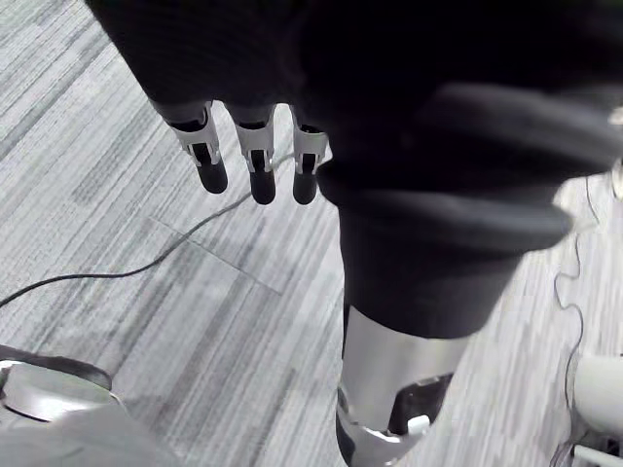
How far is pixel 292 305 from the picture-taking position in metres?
0.677

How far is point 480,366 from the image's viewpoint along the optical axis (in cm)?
104.0

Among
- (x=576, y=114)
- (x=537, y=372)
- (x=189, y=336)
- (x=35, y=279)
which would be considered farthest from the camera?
(x=537, y=372)

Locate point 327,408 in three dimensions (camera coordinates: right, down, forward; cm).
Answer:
(1.9, 39.5, 69.8)

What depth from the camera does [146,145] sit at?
0.546 metres

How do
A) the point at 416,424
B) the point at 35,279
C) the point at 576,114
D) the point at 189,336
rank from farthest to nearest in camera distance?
1. the point at 189,336
2. the point at 35,279
3. the point at 416,424
4. the point at 576,114

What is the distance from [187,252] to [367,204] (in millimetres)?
580

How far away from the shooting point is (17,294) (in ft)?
1.416

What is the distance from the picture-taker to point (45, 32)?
1.576ft

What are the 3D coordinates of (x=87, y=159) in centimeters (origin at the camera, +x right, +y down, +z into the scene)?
(-39.4, -14.1, 49.6)

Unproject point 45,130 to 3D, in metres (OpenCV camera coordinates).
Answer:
(-0.444, -0.180, 0.470)

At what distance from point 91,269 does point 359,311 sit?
570mm

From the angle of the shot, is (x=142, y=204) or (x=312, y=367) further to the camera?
(x=312, y=367)

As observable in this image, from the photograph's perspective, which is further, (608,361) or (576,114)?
(608,361)

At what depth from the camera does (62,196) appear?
474 mm

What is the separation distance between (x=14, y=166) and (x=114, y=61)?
25.0 cm

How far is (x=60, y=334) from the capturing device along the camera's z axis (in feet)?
1.488

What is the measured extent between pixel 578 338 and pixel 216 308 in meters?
1.774

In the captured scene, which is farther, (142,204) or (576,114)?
(142,204)

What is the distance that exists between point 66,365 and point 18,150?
13.48 inches

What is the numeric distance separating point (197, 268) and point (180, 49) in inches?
22.59

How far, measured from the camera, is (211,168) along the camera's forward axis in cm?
14.6

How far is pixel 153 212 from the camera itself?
0.542 m
